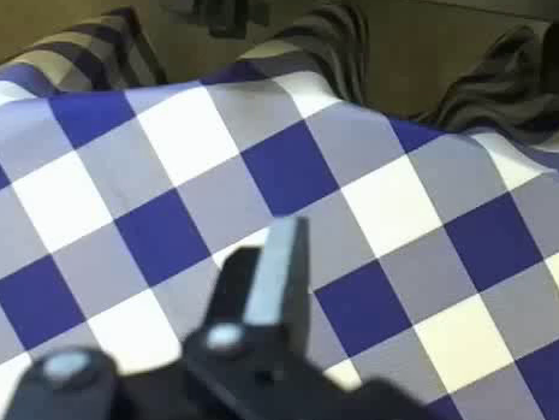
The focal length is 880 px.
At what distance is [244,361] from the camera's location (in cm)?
11.5

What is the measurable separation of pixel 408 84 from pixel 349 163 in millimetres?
799

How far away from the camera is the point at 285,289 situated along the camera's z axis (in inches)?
5.23

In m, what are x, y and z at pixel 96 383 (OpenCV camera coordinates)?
(-0.022, 0.021, 0.112)

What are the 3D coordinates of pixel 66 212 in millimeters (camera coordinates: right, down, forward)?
(-117, 1, 508)

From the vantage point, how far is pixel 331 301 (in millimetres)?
495

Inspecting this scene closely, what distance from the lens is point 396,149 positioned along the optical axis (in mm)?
473

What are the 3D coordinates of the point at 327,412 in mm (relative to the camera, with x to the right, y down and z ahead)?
(5, 22, 97)

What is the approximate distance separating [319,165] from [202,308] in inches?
4.12

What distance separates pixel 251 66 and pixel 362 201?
117 millimetres

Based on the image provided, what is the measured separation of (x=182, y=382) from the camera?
0.118 meters

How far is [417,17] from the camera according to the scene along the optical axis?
1.230 metres

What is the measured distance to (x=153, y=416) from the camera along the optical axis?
0.376ft

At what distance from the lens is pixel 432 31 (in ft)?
4.034

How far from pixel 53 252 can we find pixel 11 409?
41.6 centimetres

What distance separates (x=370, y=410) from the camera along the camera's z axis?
0.317 ft
